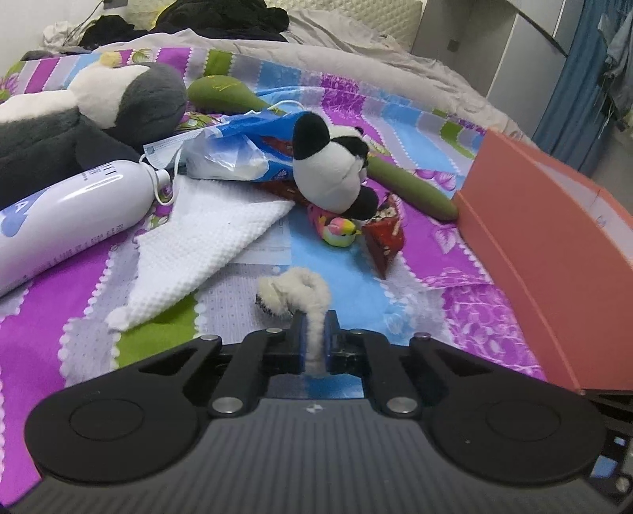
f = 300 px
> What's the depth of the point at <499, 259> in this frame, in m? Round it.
About 0.24 m.
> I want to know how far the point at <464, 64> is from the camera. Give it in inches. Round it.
Around 65 in.
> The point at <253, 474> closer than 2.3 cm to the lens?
No
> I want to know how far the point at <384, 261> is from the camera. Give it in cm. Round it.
23 cm.
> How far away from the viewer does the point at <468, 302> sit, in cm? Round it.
Its depth is about 21 cm.
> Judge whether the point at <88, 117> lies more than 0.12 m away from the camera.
Yes
